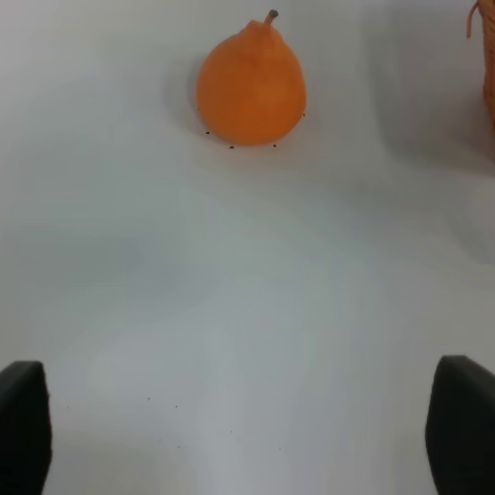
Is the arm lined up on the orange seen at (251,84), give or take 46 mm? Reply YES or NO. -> YES.
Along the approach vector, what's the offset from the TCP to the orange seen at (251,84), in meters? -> 0.35 m.
